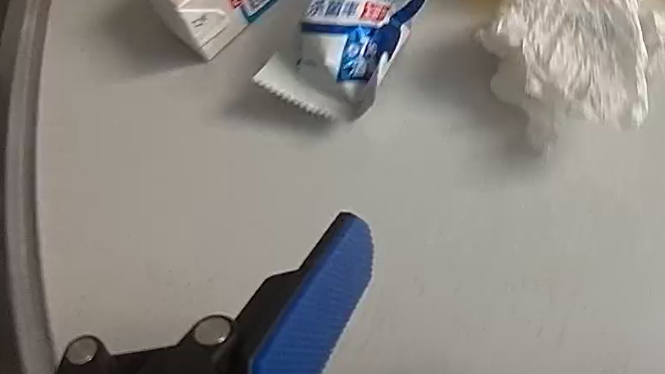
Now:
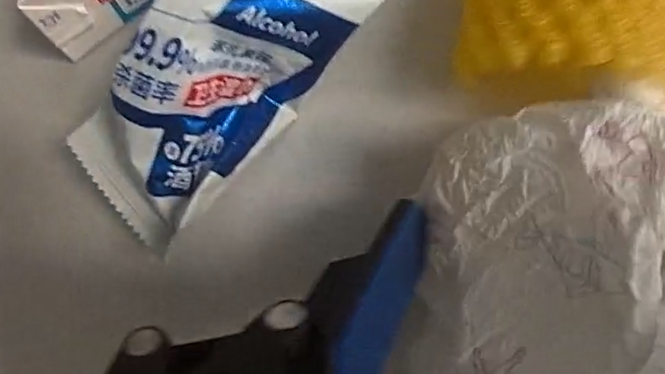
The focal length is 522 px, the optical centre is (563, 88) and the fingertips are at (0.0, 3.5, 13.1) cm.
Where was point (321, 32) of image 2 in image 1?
out of view
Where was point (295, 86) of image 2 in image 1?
[411, 8]
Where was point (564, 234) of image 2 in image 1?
[590, 15]
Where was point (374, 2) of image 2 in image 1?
out of view
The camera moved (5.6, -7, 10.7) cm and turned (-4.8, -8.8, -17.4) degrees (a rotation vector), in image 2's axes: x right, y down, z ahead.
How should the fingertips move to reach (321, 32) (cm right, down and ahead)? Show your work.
Match in image 1: out of view, so can't triangulate
Depth ≈ 12.2 cm
Right of the camera ≈ -6.2 cm
Down from the camera ≈ -1.4 cm
From the fingertips = (right, down, depth) - fingertips = (-6.2, -1.4, 12.2) - (0.0, 3.5, 13.1) = (-6.2, -4.9, -0.9) cm
Between the fingers? no
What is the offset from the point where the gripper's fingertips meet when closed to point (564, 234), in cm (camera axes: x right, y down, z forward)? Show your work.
Match in image 1: (590, 15)
Lens distortion: small
Without the rotation = (590, 15) rotated by (4.8, 8.8, 17.4) degrees = (700, -8)
Disparity in y = -8 - 234 = -242 px
Pixels from centre = -8 - 88 = -96 px
Depth = (focal length * move down - pixels from centre * move ahead) / disparity = (522 * (-7) - (-96) * 10.7) / (-242) = (-3654 - (-1027.2)) / (-242) = -2626.8 / (-242) = 10.9 cm
Right of the camera = (x - centre x) * depth / focal length = (564 - 563) * 10.9 / 522 = 0.0 cm
Down from the camera = (y - centre y) * depth / focal length = (234 - 88) * 10.9 / 522 = 3.0 cm
From the fingertips = (right, down, depth) - fingertips = (0.0, 3.0, 10.9) - (0.0, 3.5, 13.1) = (0.0, -0.5, -2.2) cm
Between the fingers? yes
